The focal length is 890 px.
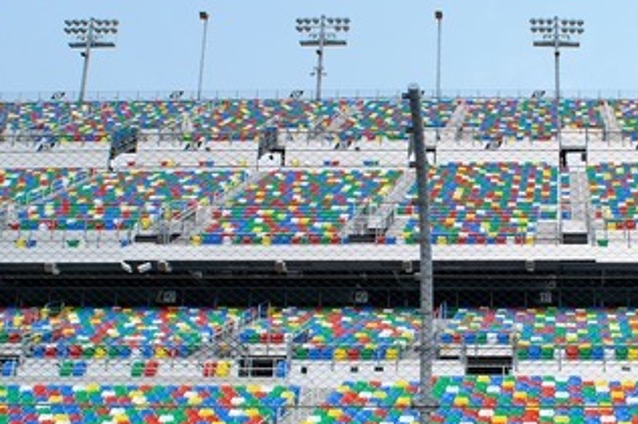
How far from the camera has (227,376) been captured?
21311mm

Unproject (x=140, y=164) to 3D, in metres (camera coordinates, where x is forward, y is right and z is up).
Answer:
(39.52, -7.56, 1.98)

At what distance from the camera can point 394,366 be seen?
68.5 ft

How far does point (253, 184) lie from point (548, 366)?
1739 cm

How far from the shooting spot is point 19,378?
861 inches

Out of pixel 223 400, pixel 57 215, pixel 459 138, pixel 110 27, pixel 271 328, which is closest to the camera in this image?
pixel 223 400

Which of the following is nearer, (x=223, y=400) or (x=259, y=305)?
(x=223, y=400)

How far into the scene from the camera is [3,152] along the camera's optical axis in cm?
4096

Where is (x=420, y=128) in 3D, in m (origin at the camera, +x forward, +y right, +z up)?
(6.30, 0.72, 0.59)

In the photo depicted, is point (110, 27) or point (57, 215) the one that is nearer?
point (57, 215)

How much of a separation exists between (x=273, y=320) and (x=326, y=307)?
215 centimetres

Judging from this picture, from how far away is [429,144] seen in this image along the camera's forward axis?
38.9m

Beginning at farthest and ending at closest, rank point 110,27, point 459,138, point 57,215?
point 110,27, point 459,138, point 57,215

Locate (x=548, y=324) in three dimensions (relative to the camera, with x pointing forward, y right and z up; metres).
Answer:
(24.62, 6.46, -3.15)

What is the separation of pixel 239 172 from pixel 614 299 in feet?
54.8

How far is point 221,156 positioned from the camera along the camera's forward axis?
39578 mm

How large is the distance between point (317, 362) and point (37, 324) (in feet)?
31.7

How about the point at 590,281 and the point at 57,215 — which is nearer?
the point at 590,281

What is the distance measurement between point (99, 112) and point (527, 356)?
3222 centimetres

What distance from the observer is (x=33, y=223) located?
30.4 meters

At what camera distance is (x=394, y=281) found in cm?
2750

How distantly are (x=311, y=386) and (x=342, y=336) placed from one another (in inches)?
136

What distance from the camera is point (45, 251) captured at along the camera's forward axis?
28010mm
